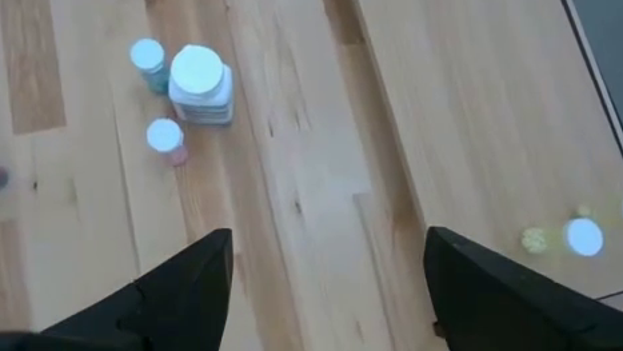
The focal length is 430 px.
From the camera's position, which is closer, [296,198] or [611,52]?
[296,198]

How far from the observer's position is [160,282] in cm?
7.4

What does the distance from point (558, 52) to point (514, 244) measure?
19.1 centimetres

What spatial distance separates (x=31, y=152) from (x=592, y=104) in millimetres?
514

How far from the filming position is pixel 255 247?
38.6 centimetres

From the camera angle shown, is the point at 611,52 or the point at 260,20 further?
the point at 611,52

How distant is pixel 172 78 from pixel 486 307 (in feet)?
0.958

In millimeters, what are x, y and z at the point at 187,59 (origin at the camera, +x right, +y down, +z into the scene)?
(-94, -88, 323)

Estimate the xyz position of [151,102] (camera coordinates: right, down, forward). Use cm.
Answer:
(-15.0, -6.9, 39.8)

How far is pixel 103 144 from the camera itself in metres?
0.384

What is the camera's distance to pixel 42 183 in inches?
14.55

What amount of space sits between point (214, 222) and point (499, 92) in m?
0.284

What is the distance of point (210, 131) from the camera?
40.0 centimetres

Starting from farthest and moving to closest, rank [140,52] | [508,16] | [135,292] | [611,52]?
1. [611,52]
2. [508,16]
3. [140,52]
4. [135,292]

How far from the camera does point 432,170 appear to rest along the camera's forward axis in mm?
377

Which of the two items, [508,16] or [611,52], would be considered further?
[611,52]

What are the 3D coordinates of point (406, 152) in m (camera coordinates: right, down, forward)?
(0.081, -0.019, 0.377)

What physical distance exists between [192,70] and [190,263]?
0.266 m

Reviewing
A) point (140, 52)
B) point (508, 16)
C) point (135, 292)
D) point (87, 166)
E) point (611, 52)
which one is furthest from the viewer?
point (611, 52)

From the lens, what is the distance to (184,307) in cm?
7.1

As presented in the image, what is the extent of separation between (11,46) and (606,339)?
482 millimetres

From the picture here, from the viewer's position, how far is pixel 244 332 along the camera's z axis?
1.218 ft

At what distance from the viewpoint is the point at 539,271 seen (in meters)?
0.370
